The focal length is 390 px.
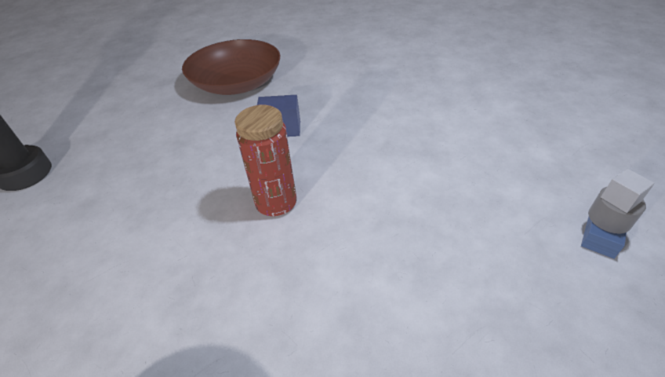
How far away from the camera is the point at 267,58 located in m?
0.837

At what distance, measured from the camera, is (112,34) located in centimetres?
102.9

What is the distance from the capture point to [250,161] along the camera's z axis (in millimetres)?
474

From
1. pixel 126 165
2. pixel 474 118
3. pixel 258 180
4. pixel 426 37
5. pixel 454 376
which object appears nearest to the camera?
pixel 454 376

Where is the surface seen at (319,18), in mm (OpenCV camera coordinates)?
(-34, -452, 1039)

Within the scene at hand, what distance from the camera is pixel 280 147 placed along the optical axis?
1.539 feet

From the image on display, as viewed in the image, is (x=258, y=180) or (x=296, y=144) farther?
(x=296, y=144)

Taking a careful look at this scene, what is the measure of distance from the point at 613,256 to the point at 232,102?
658 mm

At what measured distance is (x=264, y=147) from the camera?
0.455 meters

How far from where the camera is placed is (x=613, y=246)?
0.462 metres

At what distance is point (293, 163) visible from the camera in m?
0.625

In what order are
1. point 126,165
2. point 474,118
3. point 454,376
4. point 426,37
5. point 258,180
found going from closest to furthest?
point 454,376, point 258,180, point 126,165, point 474,118, point 426,37

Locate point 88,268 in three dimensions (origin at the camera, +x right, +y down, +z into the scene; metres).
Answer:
(-0.312, 0.102, 0.499)

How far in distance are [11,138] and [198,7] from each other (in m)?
0.722

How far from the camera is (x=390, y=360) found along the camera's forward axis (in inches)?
15.76

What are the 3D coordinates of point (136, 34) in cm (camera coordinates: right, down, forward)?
(-51.1, -40.3, 102.2)

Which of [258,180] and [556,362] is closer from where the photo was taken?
[556,362]

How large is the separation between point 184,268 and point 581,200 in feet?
1.772

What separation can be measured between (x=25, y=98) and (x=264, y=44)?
50.8cm

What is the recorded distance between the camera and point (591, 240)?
1.554ft

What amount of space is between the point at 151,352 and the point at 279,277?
0.156 metres

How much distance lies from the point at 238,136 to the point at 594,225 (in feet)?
1.452

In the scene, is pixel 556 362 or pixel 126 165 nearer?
pixel 556 362
